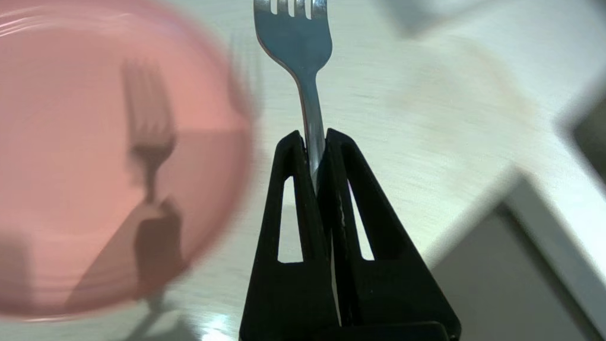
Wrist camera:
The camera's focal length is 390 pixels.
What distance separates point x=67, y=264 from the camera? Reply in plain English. I'd say 20.1 centimeters.
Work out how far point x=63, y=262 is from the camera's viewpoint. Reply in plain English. The depth is 20.1 centimeters.
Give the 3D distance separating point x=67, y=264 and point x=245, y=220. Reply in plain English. Roughly 10.2 centimeters in a straight line.
